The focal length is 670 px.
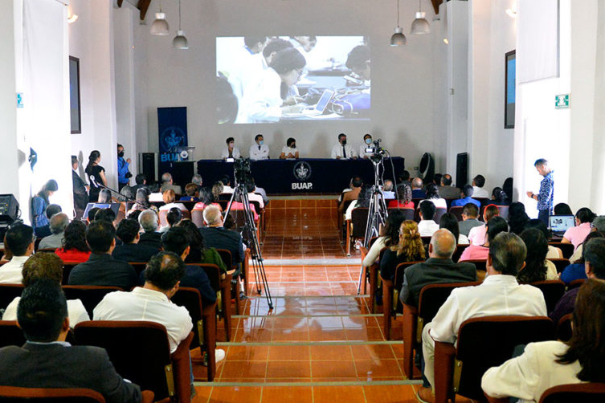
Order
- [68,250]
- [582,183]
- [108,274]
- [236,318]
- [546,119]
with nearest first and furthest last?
[108,274] < [68,250] < [236,318] < [582,183] < [546,119]

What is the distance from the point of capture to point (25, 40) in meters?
8.26

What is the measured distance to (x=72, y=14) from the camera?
11.6 meters

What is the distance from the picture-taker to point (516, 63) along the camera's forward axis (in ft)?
32.3

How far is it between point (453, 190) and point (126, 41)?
7.65m

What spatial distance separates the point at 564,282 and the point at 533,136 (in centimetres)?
641

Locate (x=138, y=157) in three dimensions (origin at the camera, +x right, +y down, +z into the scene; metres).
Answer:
(-3.62, -0.97, 14.93)

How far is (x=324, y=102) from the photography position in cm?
1490

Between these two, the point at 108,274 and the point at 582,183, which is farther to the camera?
the point at 582,183

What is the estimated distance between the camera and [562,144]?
26.0 ft

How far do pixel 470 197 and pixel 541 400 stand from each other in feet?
26.8

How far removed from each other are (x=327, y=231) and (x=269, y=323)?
553 centimetres

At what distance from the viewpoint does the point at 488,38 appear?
12502mm

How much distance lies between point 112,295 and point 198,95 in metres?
12.4

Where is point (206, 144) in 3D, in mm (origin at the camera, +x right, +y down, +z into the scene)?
(-2146, -1292, 15132)

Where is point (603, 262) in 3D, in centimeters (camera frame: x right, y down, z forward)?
(138, 28, 306)

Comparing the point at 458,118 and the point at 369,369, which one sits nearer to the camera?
the point at 369,369

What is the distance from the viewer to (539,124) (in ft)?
31.2

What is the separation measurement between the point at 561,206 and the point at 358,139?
27.2 feet

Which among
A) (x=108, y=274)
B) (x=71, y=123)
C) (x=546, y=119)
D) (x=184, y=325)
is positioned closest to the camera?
(x=184, y=325)

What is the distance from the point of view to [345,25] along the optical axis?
1485 cm

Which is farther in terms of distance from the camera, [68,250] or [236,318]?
[236,318]

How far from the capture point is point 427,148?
15183 millimetres
